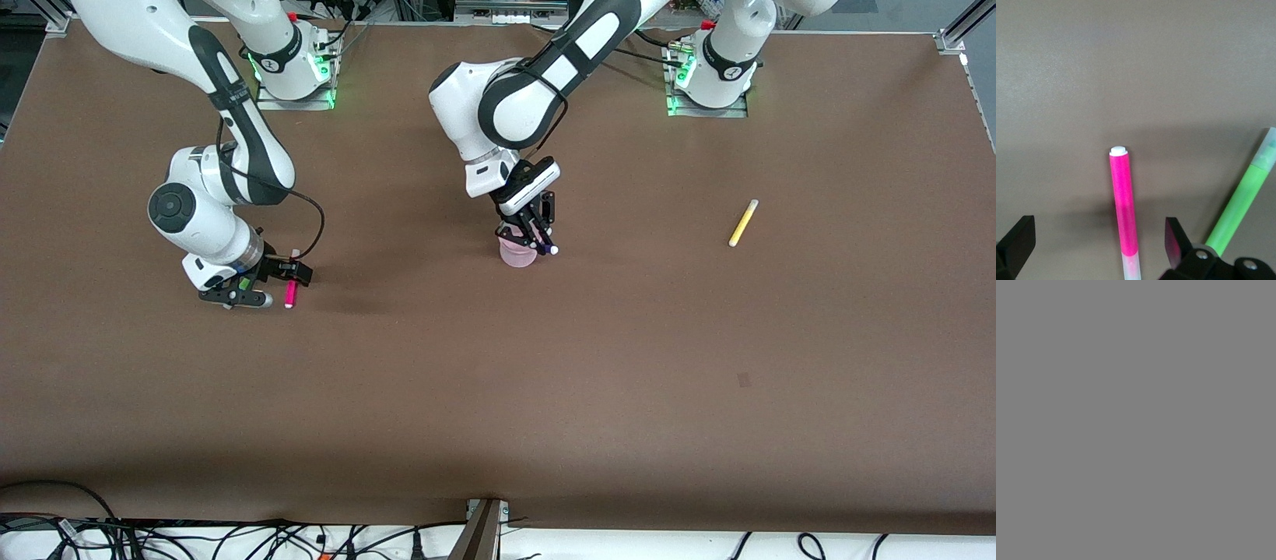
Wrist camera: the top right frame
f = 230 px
Operator: In the wrist image, what vertical offset does the green pen at 1247,192 have from the end effector's pointing axis?
Robot: 0.5 inches up
Operator: How far left/right must the TCP travel to sit in line with the green pen at 1247,192?
Robot: 4.7 inches right
Operator: How far into the scene is the green pen at 1247,192, counting from the camera?
Robot: 7.3 inches
